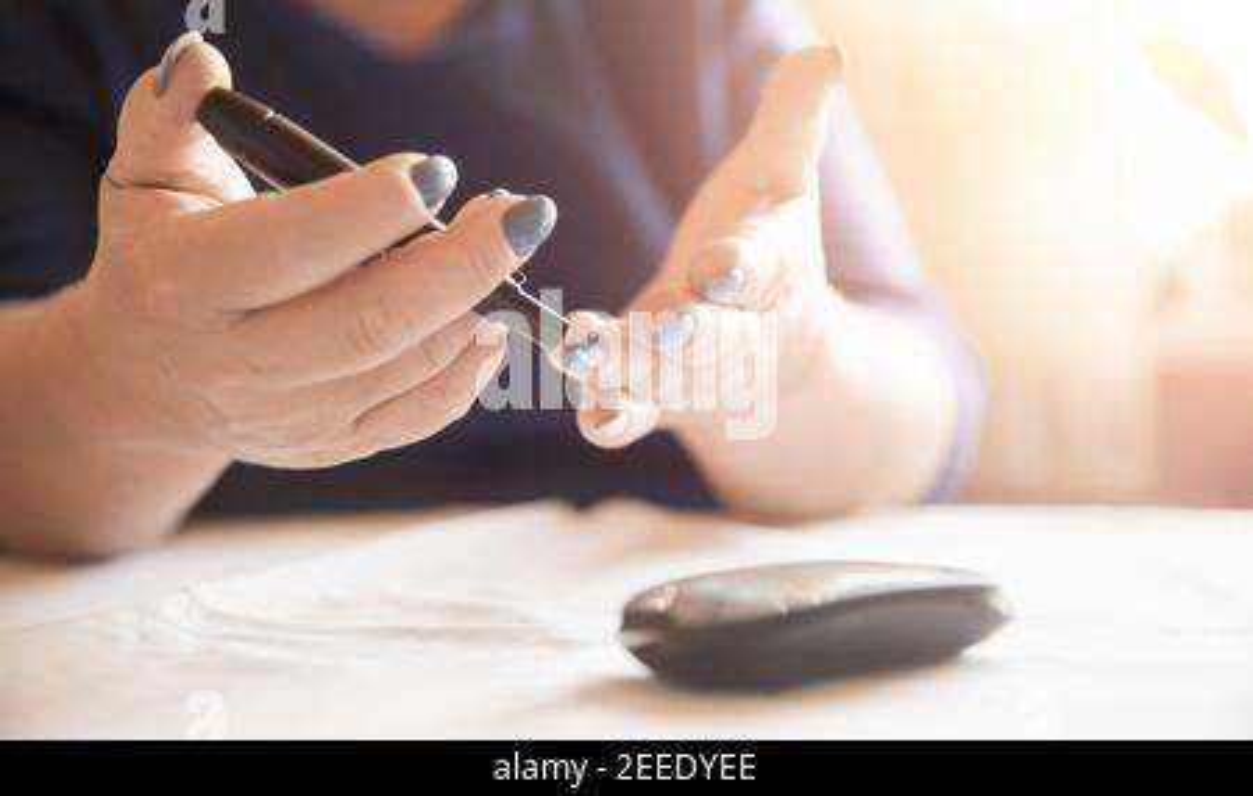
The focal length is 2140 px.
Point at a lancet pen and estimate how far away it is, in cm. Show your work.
Pixel: (321, 162)
Opposite edges: (204, 101), (563, 338)
Span in pixels = sqrt((563 - 204)^2 + (338 - 101)^2) = 430 px
Actual span: about 9.5 cm
Depth = focal length * actual span / span in pixels = 2140 * 9.5 / 430 = 47.3 cm
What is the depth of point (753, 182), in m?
0.565
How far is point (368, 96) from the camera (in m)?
0.601
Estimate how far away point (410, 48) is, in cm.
62.4
